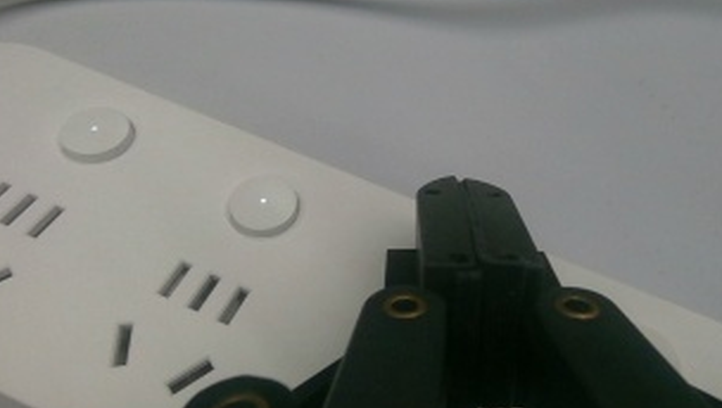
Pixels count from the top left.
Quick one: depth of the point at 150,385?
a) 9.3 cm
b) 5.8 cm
a)
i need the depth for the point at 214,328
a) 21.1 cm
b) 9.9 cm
b)
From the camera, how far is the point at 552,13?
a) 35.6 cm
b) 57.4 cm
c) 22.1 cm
c)
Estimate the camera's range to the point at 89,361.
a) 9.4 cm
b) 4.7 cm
a)
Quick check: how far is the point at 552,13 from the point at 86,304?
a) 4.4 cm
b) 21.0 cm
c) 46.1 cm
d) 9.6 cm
b)
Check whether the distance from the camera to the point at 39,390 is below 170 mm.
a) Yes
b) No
a)
